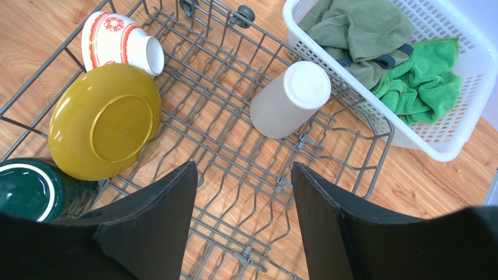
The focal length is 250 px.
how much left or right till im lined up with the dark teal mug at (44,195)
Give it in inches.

left: 8.2 in

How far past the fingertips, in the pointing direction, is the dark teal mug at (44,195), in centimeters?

approximately 3.5 cm

